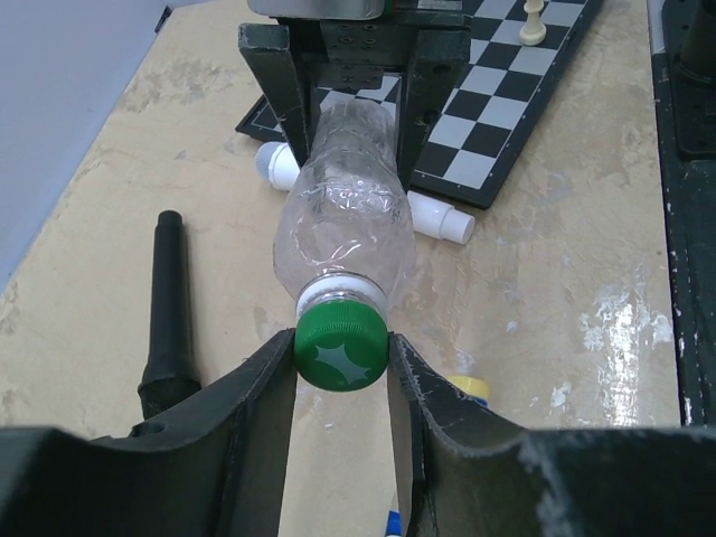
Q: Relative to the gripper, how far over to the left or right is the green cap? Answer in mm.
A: 1 millimeter right
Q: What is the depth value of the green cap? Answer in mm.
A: about 131 millimeters
